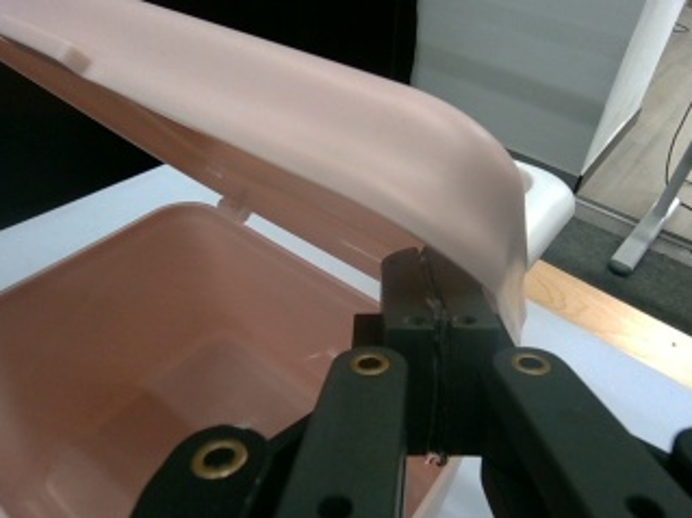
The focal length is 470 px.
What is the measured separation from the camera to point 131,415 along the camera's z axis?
0.325 m

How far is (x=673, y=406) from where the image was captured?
1.068 ft

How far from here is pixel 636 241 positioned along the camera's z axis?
1.376 m

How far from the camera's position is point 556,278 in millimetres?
452

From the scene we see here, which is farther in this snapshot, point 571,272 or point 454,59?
point 454,59

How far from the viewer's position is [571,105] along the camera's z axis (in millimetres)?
1486

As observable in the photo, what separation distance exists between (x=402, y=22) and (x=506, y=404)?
5.698 ft

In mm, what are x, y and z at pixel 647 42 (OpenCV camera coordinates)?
(991, -713, 1467)

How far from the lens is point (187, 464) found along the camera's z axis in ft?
0.183

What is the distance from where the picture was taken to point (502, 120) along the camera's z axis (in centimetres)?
167.1

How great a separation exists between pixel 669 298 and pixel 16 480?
146.9 centimetres

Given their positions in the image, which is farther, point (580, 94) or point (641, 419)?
point (580, 94)

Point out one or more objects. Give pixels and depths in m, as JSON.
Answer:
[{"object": "empty box", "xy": [139, 358], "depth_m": 0.326}]

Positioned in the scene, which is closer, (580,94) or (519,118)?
(580,94)

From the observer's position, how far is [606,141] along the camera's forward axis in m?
1.696

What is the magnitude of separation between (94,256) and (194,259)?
0.204 ft

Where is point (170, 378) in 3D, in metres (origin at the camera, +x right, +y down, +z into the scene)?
(-0.124, 0.085, 0.346)

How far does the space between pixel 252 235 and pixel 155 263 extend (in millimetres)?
68
